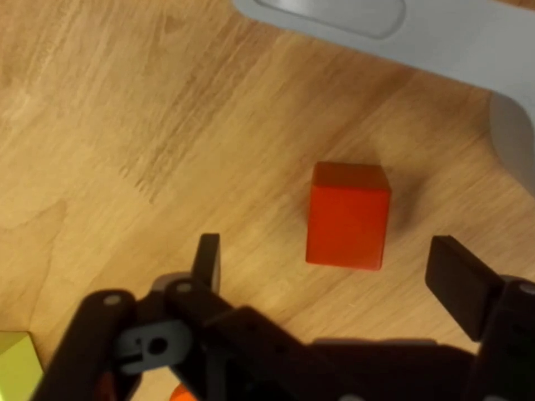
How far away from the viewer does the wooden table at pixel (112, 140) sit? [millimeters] 192
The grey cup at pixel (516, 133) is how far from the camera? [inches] 4.8
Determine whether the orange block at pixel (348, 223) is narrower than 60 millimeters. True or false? true
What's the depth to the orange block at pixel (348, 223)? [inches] 5.8
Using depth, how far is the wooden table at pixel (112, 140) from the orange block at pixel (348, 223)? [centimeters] 11.5
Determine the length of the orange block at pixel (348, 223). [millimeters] 43
